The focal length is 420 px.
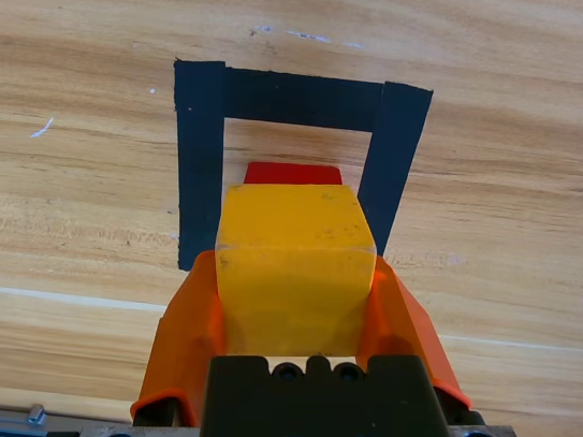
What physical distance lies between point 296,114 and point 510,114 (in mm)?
87

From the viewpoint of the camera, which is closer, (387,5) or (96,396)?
(387,5)

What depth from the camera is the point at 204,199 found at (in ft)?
0.645

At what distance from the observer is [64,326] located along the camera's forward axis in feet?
0.784

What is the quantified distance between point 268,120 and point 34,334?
0.194 m

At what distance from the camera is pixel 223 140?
0.182 m

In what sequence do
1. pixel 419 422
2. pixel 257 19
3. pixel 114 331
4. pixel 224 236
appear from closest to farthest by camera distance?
pixel 419 422, pixel 224 236, pixel 257 19, pixel 114 331

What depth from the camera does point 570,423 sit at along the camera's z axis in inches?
11.02

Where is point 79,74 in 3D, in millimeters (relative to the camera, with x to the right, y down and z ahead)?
(-86, -58, 168)

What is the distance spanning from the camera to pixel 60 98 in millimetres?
173

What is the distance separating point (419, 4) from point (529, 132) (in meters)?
0.071

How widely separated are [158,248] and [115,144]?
56mm

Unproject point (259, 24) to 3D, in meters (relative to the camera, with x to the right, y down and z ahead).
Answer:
(-0.012, -0.072, 0.160)

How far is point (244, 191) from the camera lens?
137mm

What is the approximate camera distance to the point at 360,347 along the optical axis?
128 mm

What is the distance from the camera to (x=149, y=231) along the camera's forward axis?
206 mm

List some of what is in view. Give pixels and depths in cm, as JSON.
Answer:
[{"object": "yellow cube", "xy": [291, 270], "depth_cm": 11.5}]

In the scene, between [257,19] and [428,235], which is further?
[428,235]
